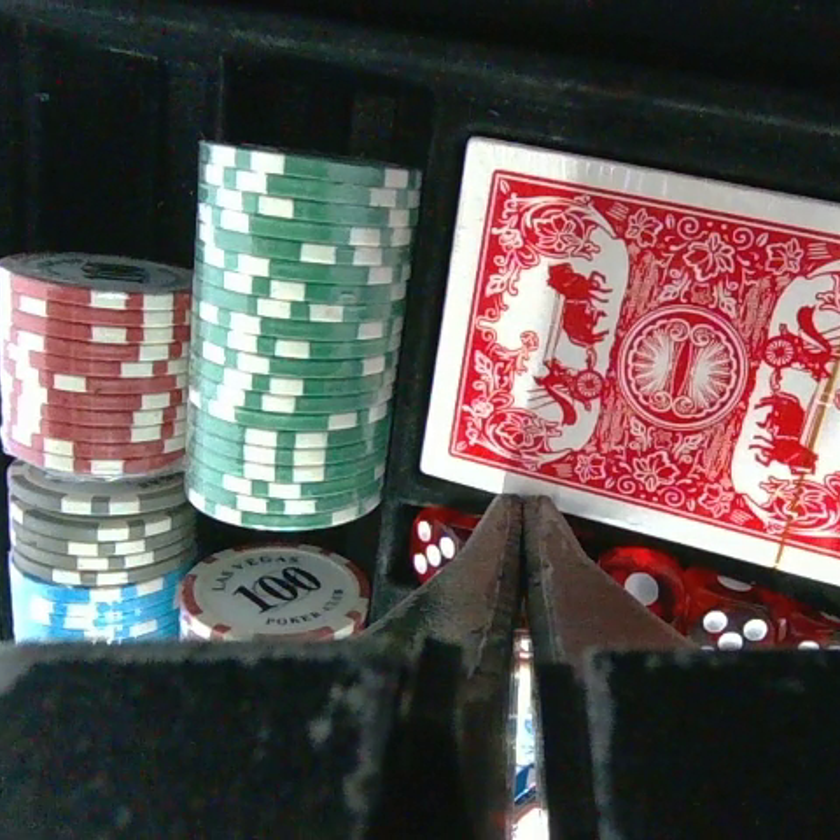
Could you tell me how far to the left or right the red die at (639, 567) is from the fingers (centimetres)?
right by 2 cm

